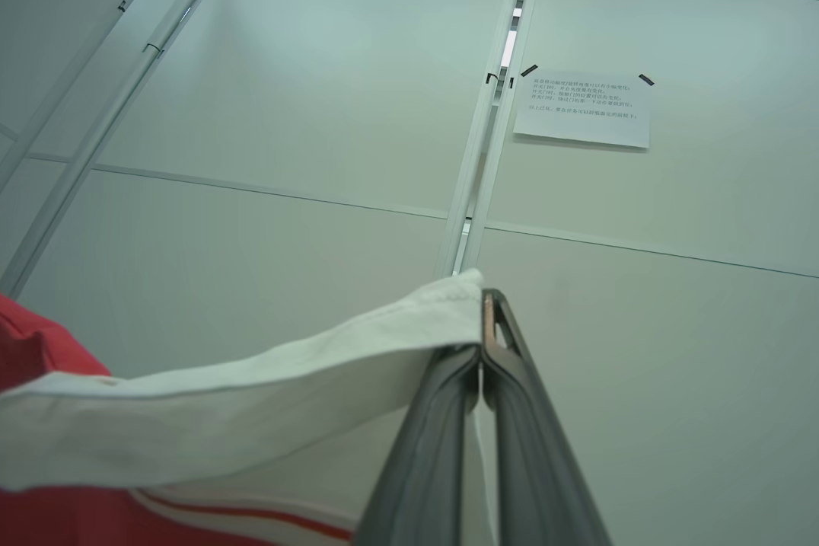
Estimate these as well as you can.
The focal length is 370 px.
How far away does the taped paper notice sit from the point where this was shot?
87.5 cm

